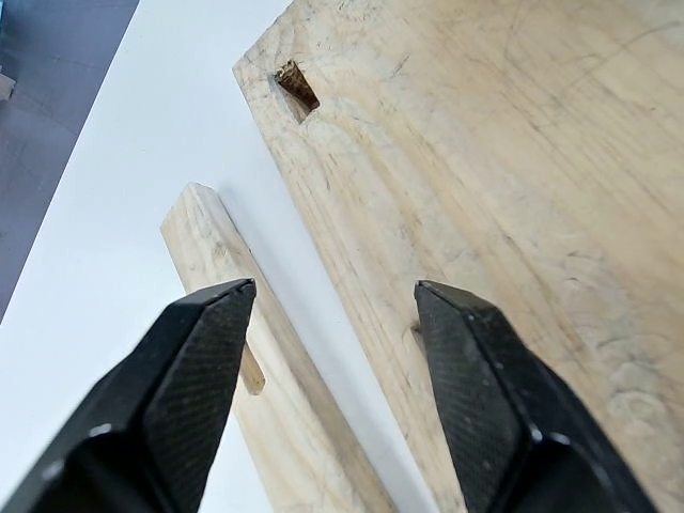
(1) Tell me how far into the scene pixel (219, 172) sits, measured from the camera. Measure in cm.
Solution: 21.1
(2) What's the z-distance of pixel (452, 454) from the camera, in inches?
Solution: 2.9
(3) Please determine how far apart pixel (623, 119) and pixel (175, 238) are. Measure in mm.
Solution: 218
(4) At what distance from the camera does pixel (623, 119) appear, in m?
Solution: 0.089
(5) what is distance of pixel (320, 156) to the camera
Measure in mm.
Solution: 141
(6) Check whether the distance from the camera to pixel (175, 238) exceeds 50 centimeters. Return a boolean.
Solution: false
